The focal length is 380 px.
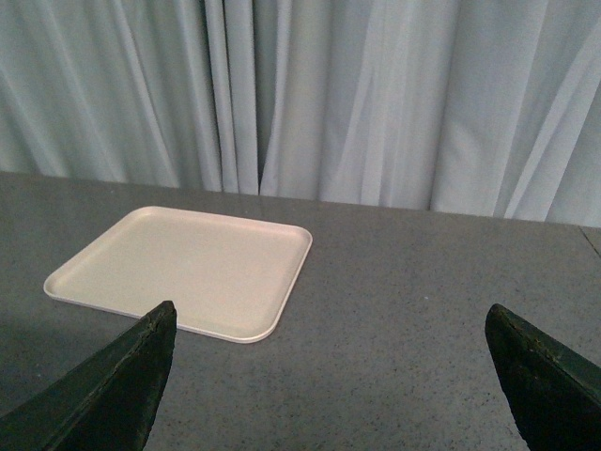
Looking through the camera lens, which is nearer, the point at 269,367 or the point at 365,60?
the point at 269,367

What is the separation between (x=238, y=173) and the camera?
66.3cm

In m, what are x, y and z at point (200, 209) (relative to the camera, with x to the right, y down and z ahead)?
(-0.173, -0.036, 0.646)

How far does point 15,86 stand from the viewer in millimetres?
668

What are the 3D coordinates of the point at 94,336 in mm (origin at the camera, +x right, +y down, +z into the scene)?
(-225, 116, 404)

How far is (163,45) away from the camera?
58.3 cm

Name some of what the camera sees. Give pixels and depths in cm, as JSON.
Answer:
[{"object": "whole plate", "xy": [188, 267], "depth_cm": 50.8}]

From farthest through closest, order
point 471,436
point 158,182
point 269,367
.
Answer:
1. point 158,182
2. point 269,367
3. point 471,436

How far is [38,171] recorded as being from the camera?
0.785 m

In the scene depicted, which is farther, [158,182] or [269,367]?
[158,182]

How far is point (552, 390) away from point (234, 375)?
32.7 cm

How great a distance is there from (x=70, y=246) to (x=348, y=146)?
1.453 ft

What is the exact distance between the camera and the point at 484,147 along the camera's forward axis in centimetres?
52.2

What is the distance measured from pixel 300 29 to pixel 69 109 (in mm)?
463

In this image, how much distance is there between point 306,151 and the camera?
62.4 centimetres

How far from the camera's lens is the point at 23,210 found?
0.644 m

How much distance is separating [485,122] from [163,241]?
0.488 metres

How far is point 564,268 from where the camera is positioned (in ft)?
1.619
